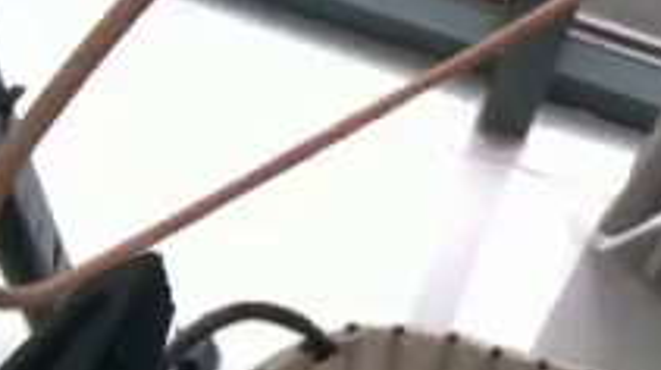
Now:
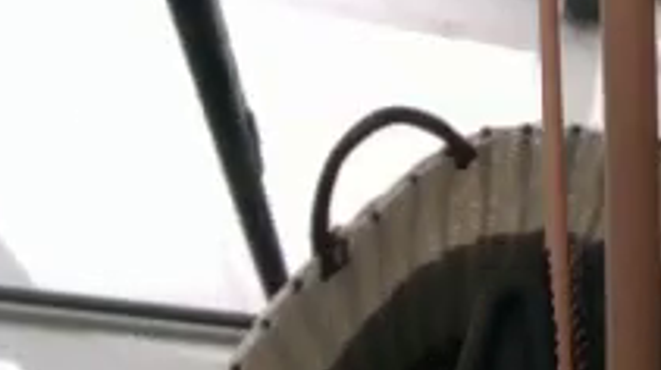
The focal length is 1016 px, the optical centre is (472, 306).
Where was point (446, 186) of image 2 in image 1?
out of view
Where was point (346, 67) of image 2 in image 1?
[236, 146]
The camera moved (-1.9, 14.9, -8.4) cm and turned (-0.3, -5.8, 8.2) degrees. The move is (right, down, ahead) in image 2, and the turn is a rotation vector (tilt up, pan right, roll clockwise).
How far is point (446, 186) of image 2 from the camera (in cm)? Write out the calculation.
Match in image 1: out of view, so can't triangulate
Depth by eye ~ 79.2 cm
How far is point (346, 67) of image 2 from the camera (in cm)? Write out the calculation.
Match in image 1: (236, 146)
Lens distortion: small
Without the rotation = (236, 146) rotated by (0.3, 5.8, -8.2) degrees = (322, 171)
Shift in y = 171 - 67 = 104 px
Pixels from centre = 171 - 306 = -135 px
Depth = (focal length * move down - pixels from centre * move ahead) / shift = (1016 * 14.9 - (-135) * (-8.4)) / 104 = (15138.4 - 1134) / 104 = 14004.4 / 104 = 134.7 cm
